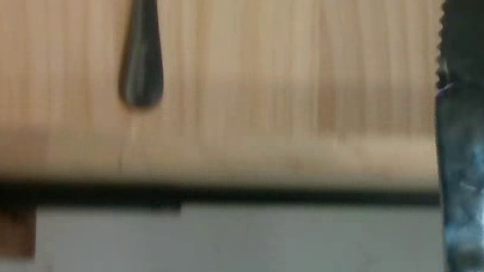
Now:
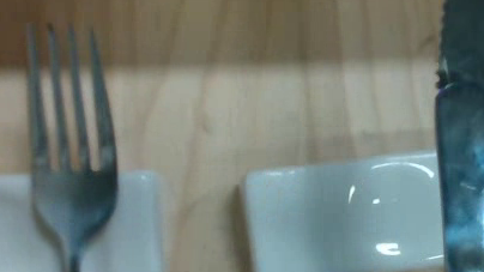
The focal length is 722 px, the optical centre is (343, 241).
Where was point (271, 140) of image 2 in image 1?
out of view
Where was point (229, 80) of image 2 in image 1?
out of view
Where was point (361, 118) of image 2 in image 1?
out of view
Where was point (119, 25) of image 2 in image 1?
out of view
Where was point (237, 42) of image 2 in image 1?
out of view
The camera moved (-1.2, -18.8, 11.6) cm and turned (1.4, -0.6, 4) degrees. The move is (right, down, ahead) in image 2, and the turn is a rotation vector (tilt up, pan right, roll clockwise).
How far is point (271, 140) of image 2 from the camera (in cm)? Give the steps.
In image 1: out of view, so can't triangulate
Depth by eye ≈ 27.5 cm
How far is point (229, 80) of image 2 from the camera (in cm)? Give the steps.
In image 1: out of view, so can't triangulate
Depth by eye ≈ 27.5 cm
